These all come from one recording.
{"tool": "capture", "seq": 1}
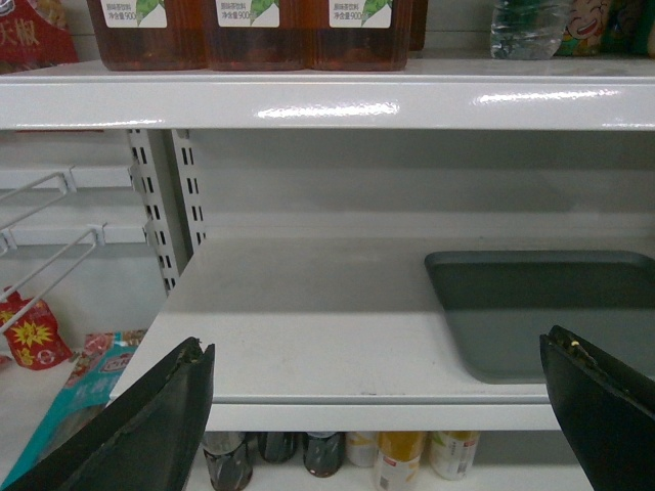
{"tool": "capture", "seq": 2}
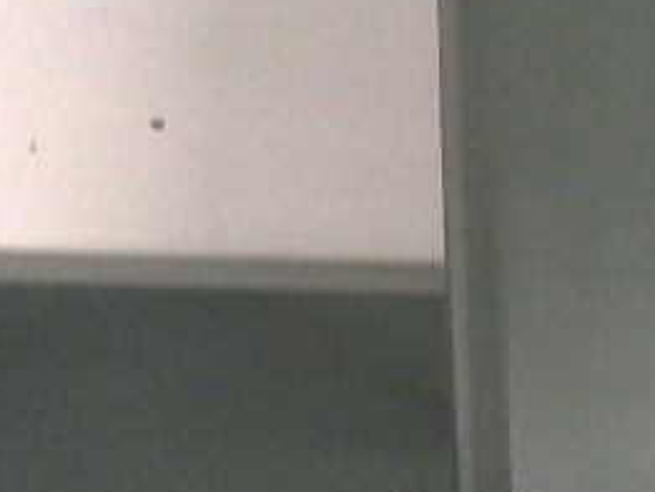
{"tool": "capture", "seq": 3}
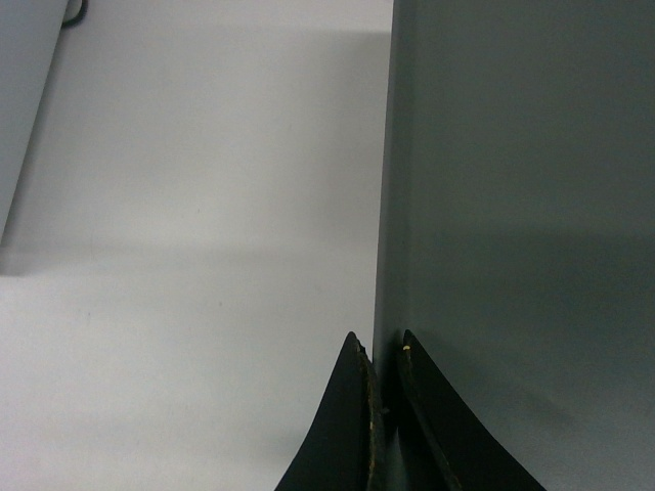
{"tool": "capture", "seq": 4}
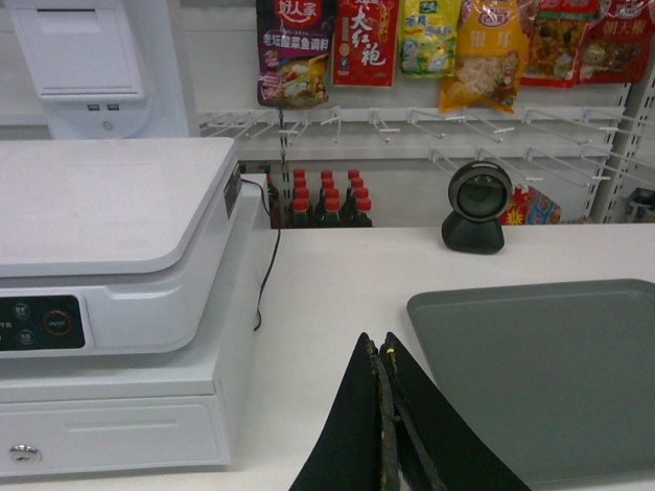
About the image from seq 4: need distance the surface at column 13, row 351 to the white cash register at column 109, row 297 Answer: Around 6.9 centimetres, point to point.
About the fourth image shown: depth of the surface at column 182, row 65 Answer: It's 55.3 centimetres away.
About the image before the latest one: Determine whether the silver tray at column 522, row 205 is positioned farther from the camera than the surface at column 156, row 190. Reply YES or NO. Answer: NO
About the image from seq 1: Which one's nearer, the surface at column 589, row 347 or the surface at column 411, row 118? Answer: That's the surface at column 589, row 347.
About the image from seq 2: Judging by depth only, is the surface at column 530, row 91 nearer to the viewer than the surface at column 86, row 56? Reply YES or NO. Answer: YES
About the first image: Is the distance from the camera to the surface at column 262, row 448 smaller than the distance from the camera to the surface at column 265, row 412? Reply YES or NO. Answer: NO
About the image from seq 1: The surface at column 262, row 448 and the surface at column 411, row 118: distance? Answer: They're about 55.6 centimetres apart.
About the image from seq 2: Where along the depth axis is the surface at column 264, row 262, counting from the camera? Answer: Close to 28.2 centimetres.
